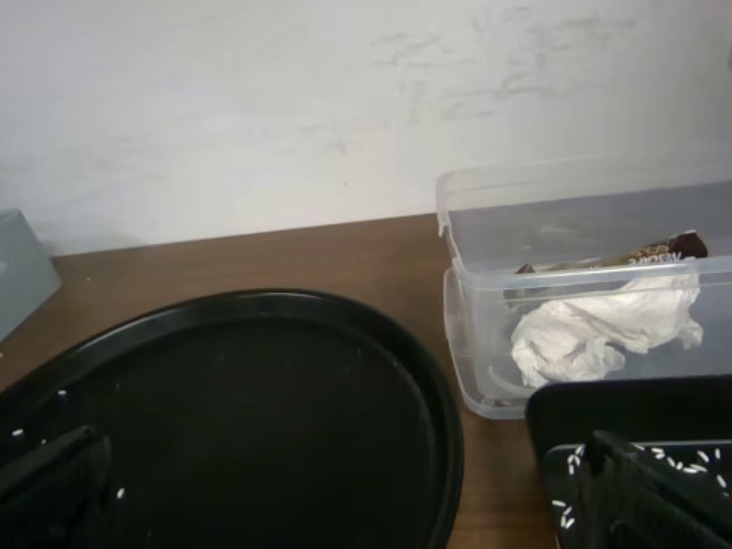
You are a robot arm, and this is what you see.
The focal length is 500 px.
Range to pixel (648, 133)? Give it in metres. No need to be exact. Approximately 0.56 metres
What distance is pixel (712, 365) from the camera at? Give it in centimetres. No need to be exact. Approximately 30 centimetres
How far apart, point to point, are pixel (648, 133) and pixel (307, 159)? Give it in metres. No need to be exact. Approximately 0.39 metres
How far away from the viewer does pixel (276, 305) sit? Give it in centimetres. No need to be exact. Approximately 45 centimetres
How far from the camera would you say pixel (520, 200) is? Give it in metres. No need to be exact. Approximately 0.45 metres
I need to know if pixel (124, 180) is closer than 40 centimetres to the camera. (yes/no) No
